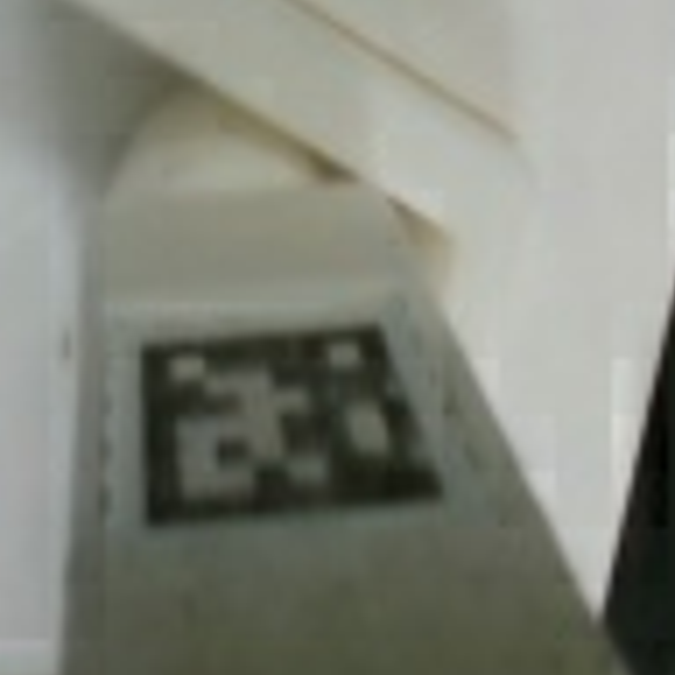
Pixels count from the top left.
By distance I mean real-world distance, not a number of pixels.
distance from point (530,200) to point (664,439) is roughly 0.05m
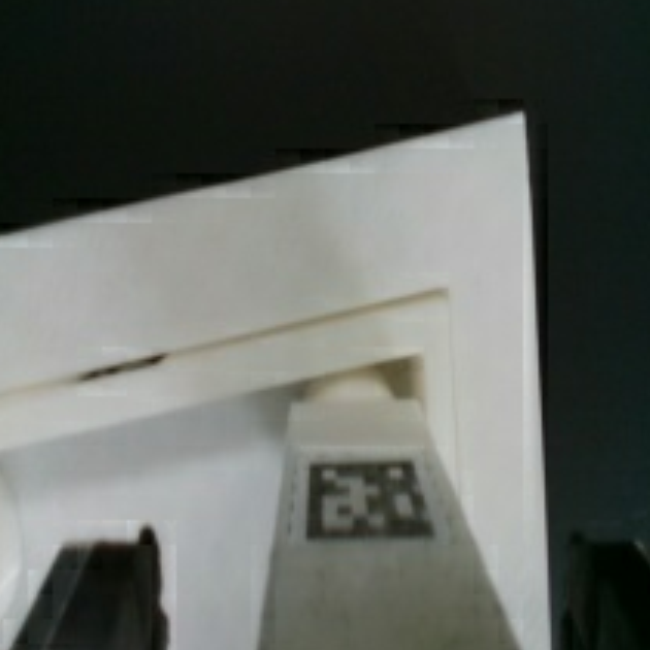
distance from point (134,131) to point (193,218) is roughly 0.04m
